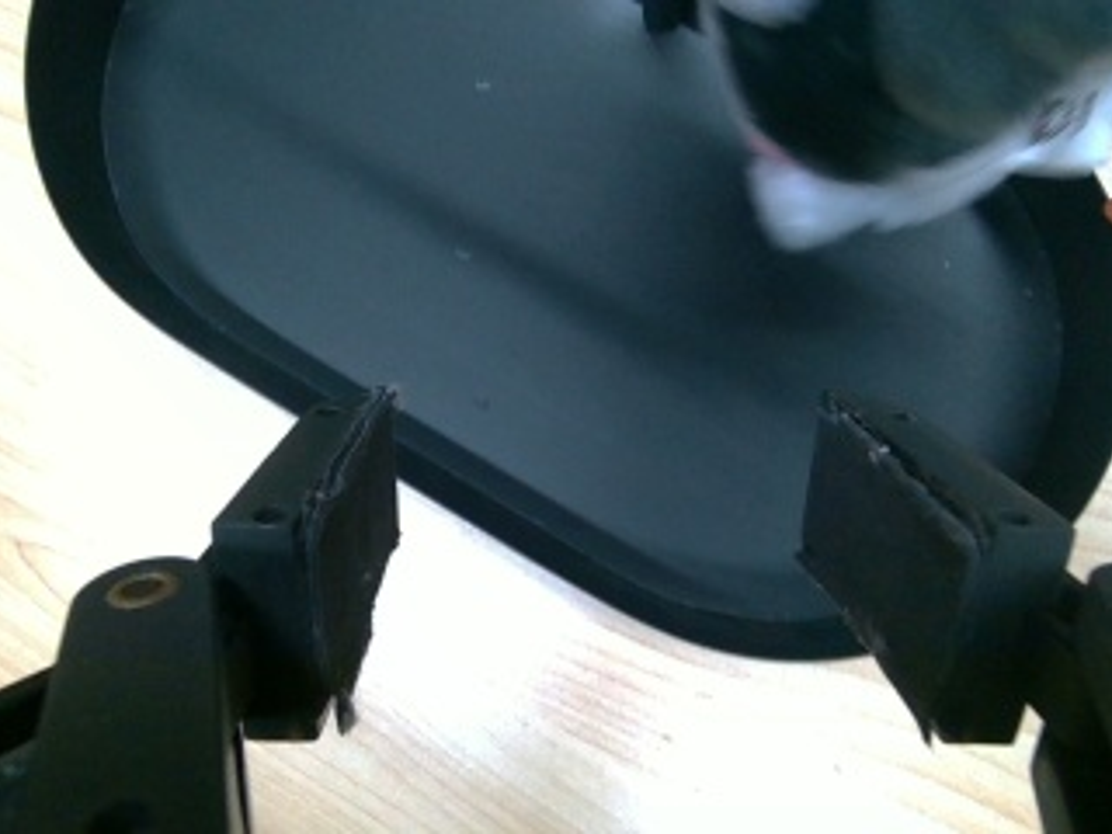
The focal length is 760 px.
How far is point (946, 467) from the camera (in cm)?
7.9
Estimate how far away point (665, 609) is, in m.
0.214
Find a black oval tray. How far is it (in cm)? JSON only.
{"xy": [401, 192], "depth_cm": 21.8}
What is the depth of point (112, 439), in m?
0.237
